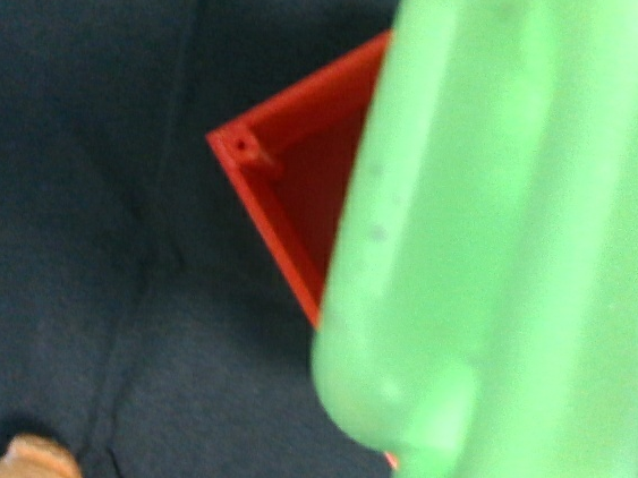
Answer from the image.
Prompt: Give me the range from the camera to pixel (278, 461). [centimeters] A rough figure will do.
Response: The depth of pixel (278, 461) is 27 cm.

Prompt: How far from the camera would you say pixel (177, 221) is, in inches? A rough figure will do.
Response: Measured from the camera, pixel (177, 221) is 10 in away.

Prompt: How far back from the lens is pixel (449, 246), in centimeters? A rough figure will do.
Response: The depth of pixel (449, 246) is 12 cm.

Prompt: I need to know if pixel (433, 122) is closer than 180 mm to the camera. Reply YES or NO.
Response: YES

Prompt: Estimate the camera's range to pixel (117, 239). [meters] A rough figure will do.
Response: Measured from the camera, pixel (117, 239) is 0.27 m away.

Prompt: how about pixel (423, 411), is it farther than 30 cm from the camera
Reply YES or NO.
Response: NO

